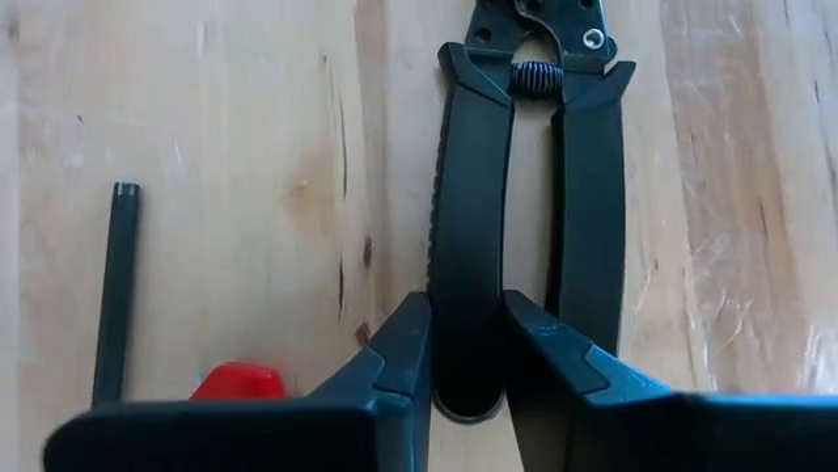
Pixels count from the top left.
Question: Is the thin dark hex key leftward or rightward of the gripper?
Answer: left

